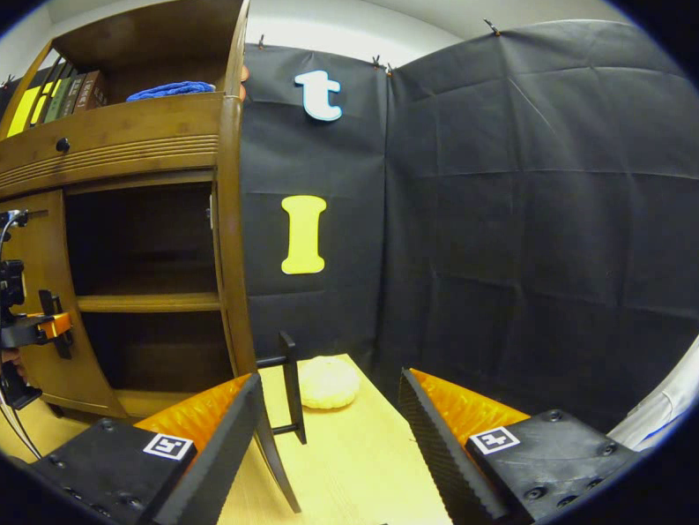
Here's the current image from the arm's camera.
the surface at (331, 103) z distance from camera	100.2 cm
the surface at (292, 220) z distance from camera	102.1 cm
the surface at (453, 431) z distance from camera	8.4 cm
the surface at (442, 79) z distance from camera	82.5 cm
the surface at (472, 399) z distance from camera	10.5 cm
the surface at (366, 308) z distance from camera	124.8 cm
